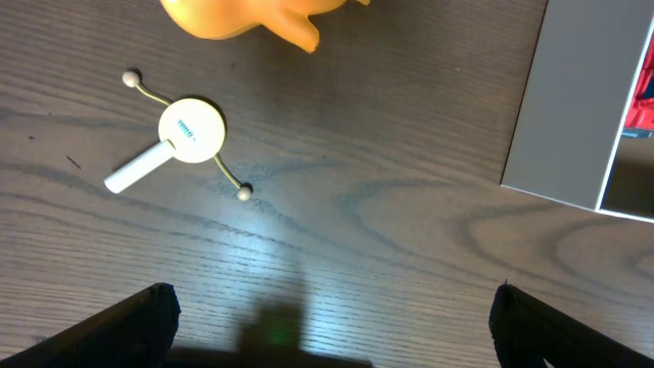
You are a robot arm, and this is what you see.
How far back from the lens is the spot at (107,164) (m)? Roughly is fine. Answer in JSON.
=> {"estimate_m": 0.27}
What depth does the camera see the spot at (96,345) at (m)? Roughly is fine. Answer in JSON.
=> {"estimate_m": 0.07}
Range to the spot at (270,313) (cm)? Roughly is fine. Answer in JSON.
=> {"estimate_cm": 30}
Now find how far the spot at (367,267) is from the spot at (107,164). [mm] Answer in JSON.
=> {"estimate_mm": 236}
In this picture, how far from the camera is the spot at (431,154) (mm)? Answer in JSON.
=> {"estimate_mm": 295}
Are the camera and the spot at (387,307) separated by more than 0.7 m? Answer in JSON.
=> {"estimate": false}
